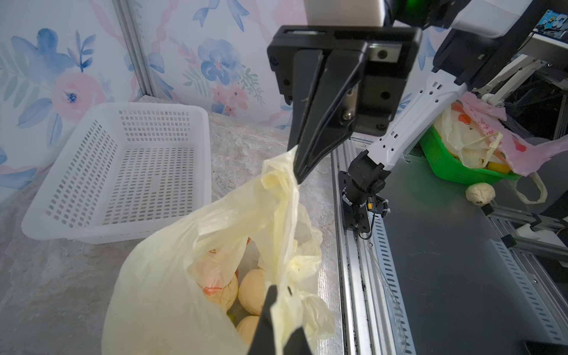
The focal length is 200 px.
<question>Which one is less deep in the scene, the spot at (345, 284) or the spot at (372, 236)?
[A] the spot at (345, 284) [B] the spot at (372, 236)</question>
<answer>[A]</answer>
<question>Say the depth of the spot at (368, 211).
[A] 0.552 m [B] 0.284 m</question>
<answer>[A]</answer>
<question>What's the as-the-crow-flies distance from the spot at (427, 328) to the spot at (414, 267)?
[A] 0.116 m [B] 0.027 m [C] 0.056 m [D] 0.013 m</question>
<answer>[A]</answer>
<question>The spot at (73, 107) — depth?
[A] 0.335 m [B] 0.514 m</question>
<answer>[B]</answer>
